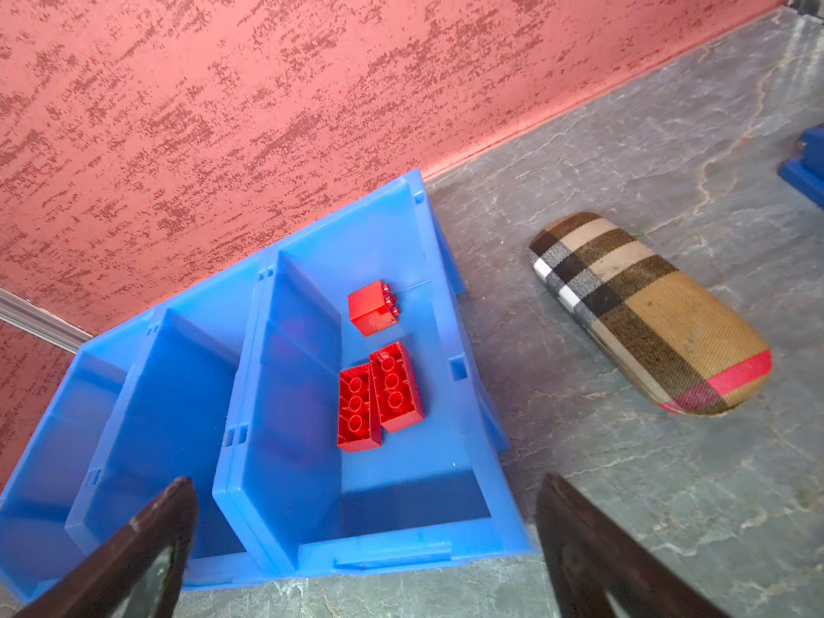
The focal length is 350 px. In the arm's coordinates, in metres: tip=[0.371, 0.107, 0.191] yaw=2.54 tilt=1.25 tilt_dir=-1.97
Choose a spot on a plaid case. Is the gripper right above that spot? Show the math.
Plaid case: at (678, 342)
Spot straight below the gripper: (483, 555)
Offset right in the image ≈ 0.129 m
Offset up in the image ≈ 0.088 m
Image right, in the arm's axes = (cos(yaw), sin(yaw)) = (cos(2.54), sin(2.54)) = (-0.824, 0.566)
Image up, in the arm's axes = (-sin(yaw), cos(yaw)) = (-0.566, -0.824)
Move = offset right * image right + offset up * image up = 0.129 * (-0.824, 0.566) + 0.088 * (-0.566, -0.824) = (-0.156, 0.001) m
Goal = tip + move = (0.371, 0.107) + (-0.156, 0.001) = (0.215, 0.108) m
Length of the move = sqrt((-0.156)^2 + 0.001^2) = 0.156 m
Lined up (within 0.02 m)? 0.156 >= 0.02, so no
